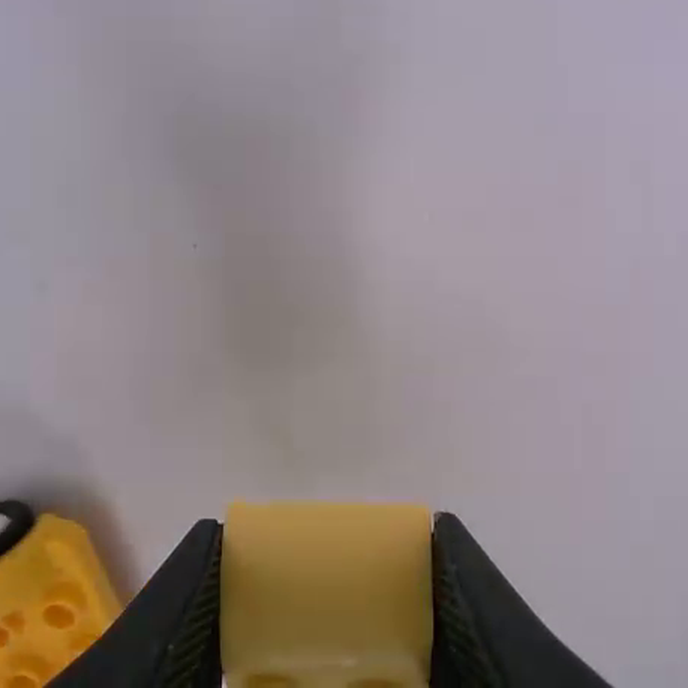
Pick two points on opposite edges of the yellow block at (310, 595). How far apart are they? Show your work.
Actual span ≈ 3.0 cm
Edge pixels: (222, 595), (430, 595)
Span in pixels = 430 - 222 = 208 px
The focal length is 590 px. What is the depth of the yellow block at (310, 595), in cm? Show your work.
Depth = focal length · actual span / span in pixels = 590 · 3.0 / 208 = 8.5 cm
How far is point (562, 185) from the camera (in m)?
0.147
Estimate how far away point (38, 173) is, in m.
0.131
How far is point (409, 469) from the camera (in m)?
0.164
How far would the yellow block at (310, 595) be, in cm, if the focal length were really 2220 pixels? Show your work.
Depth = focal length · actual span / span in pixels = 2220 · 3.0 / 208 = 32.0 cm
